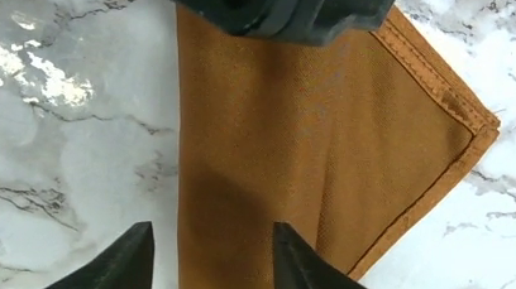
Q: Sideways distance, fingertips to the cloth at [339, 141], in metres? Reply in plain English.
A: About 0.047 m to the right, I think.
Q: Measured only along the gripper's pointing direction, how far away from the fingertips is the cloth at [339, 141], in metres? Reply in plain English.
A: 0.049 m.
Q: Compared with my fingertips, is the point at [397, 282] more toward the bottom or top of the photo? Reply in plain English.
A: The point at [397, 282] is closer to the bottom edge than the fingertips.
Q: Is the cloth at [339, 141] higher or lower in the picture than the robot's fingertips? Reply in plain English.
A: In the picture, the cloth at [339, 141] appears higher than the robot's fingertips.
